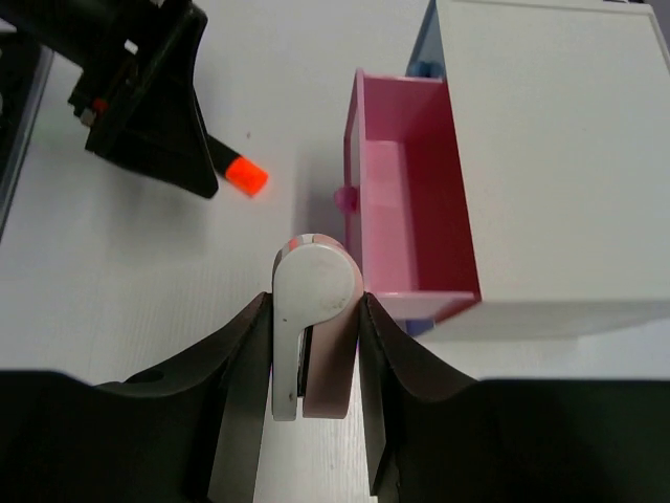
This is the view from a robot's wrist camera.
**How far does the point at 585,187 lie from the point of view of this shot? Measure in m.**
approx. 0.247 meters

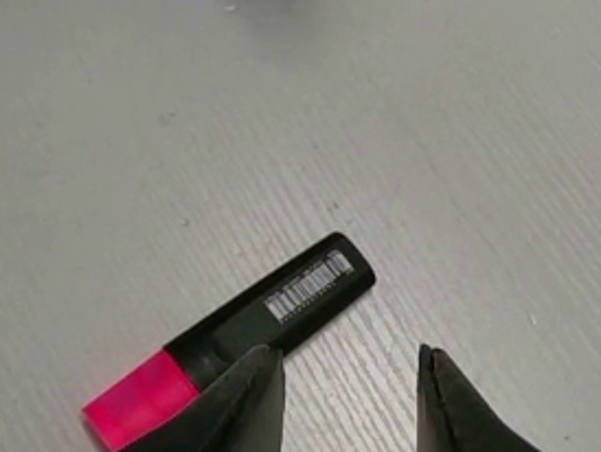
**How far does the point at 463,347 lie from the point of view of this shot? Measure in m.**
approx. 0.302 meters

